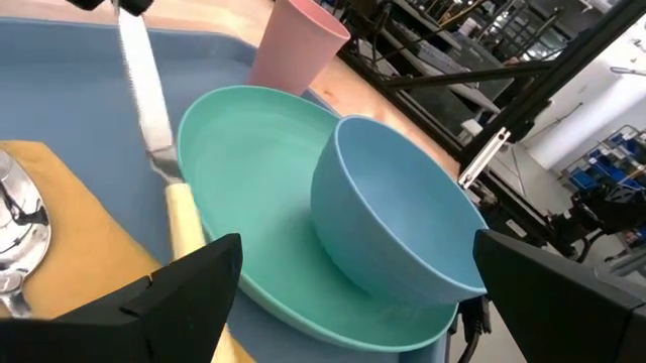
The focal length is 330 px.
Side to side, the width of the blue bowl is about 12 cm.
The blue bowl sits 29 cm from the camera.
